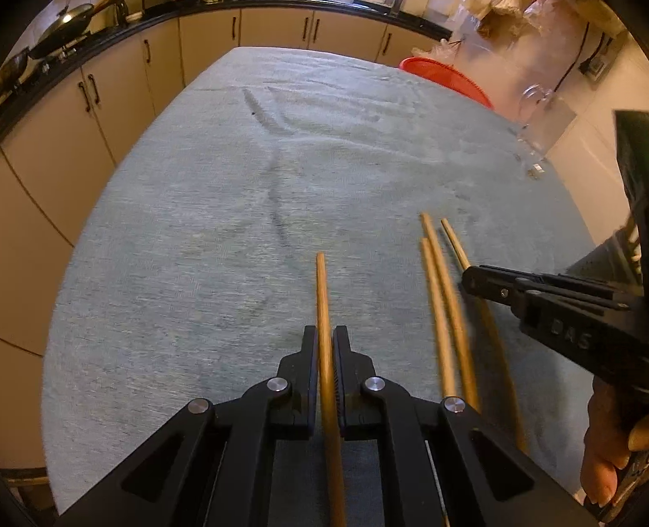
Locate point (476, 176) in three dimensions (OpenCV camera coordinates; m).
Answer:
(0.168, -0.097, 0.236)

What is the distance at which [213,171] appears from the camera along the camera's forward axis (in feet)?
0.548

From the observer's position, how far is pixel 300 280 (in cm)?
14.0

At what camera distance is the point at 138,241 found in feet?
0.427

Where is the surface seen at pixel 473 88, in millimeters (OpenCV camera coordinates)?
(526, -625, 632)

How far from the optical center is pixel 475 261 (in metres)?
0.174

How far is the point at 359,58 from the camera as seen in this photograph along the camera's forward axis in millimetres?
1020

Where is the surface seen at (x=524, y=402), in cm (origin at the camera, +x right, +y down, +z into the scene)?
(14.8, 10.2, 12.4)

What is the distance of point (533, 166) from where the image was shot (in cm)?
32.2

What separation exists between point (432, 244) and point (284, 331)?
0.118 m

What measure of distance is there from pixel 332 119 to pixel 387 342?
21.2 centimetres

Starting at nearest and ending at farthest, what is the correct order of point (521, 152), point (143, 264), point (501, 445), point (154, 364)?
point (501, 445) → point (154, 364) → point (143, 264) → point (521, 152)

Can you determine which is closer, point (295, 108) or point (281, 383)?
point (281, 383)

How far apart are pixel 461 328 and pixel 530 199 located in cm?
25.7

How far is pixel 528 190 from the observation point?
0.264 meters

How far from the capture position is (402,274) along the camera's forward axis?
15.5cm

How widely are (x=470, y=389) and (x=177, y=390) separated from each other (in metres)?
0.163

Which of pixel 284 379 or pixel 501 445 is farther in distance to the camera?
pixel 284 379

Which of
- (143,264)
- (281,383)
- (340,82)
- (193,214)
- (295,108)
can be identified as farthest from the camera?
(340,82)

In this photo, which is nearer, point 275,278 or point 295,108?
point 275,278

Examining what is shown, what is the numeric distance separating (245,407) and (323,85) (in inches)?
13.49

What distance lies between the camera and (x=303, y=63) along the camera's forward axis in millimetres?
310

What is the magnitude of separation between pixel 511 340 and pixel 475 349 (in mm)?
42
